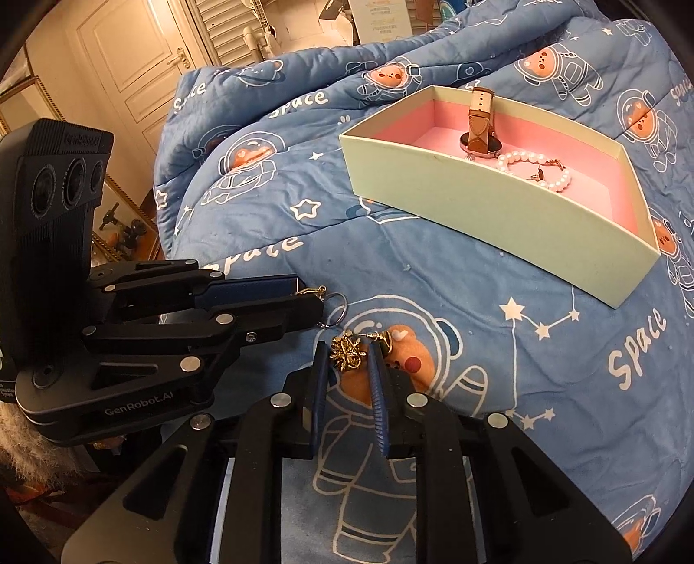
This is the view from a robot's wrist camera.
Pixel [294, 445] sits 6.4 cm from the camera.
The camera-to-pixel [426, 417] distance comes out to 7.0 cm.
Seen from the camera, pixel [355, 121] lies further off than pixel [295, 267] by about 9.6 cm.
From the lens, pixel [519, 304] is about 11.5 cm away.
